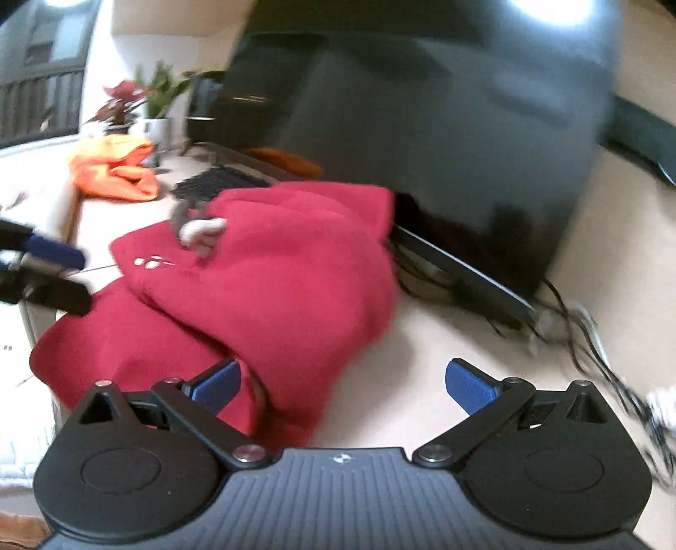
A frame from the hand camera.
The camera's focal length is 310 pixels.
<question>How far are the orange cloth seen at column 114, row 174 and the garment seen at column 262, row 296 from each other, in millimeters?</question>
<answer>502 millimeters</answer>
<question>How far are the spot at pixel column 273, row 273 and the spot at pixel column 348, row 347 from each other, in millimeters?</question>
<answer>66 millimeters</answer>
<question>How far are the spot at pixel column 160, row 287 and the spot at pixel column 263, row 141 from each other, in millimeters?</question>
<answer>393 millimeters</answer>
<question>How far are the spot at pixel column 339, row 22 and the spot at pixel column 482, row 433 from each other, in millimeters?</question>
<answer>504 millimeters</answer>
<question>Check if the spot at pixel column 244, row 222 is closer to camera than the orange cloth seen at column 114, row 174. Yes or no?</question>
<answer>yes</answer>
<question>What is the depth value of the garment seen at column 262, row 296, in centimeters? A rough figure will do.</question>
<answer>18 centimeters</answer>
